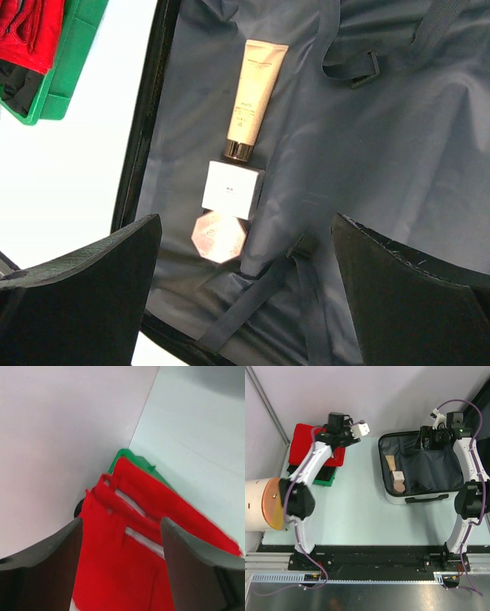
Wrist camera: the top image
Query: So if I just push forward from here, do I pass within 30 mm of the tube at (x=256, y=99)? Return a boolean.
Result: False
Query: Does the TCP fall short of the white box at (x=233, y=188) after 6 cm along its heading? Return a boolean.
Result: True
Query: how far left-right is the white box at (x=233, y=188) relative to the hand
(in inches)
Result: 0.6 in to the left, approximately.
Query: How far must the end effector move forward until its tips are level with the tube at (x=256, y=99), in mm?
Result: 220 mm from the fingertips.
